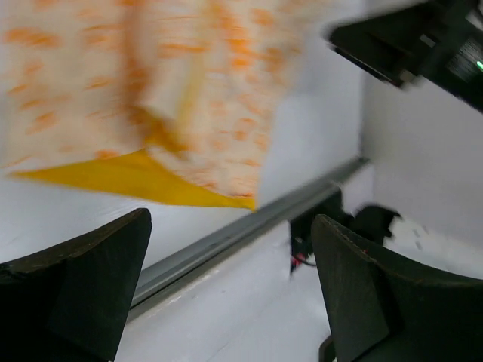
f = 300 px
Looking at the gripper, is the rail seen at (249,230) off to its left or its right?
right
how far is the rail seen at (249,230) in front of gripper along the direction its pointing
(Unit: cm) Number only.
15.6
